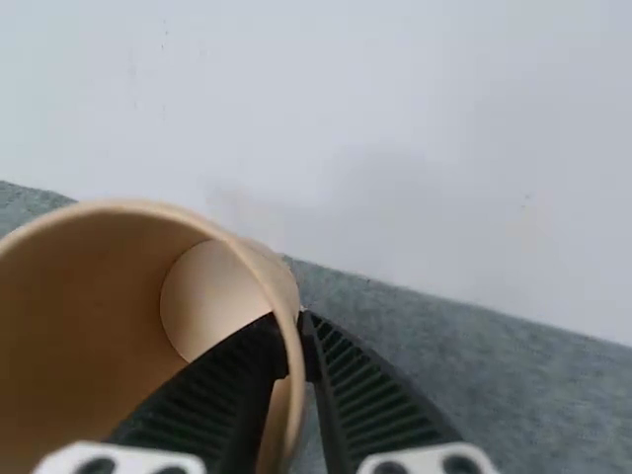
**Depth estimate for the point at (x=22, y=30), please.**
33cm

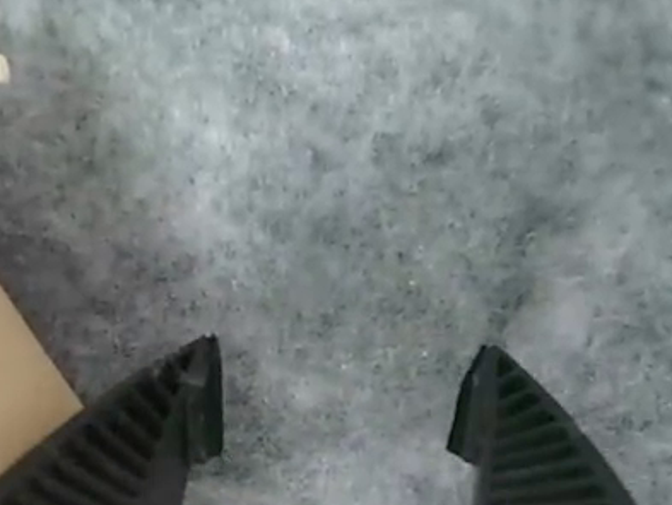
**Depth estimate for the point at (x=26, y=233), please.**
14cm

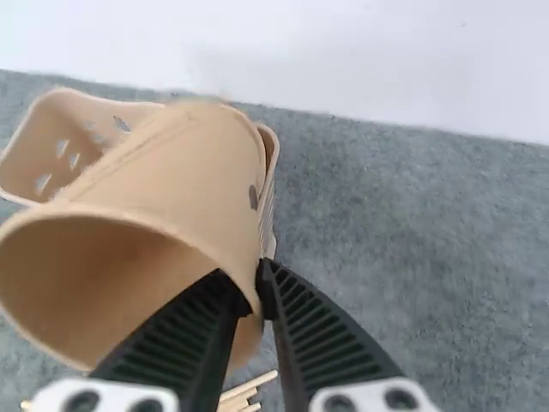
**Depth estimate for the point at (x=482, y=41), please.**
31cm

